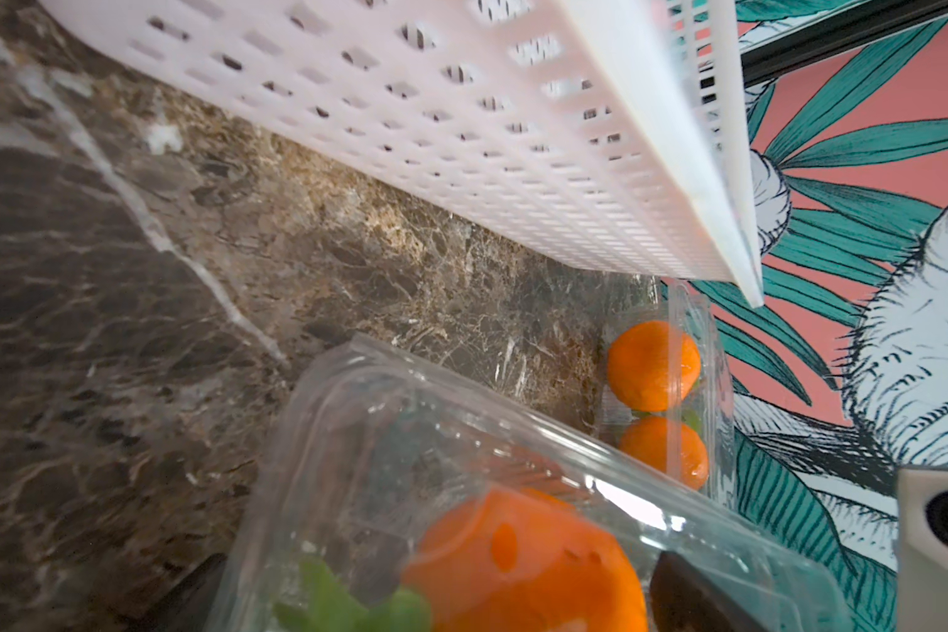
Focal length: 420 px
Question: Tell me the name of whichever is closer to the gripper's fingertips, the orange at pixel (640, 371) or the white perforated basket at pixel (539, 97).
Answer: The white perforated basket

Question: Moving the white perforated basket at pixel (539, 97) toward the container at pixel (703, 403): up or down, as seen in the picture?
Answer: Down

Question: Holding the gripper in place, would the container at pixel (703, 403) need a rightward shift to come in line with it? Answer yes or no.
Answer: No

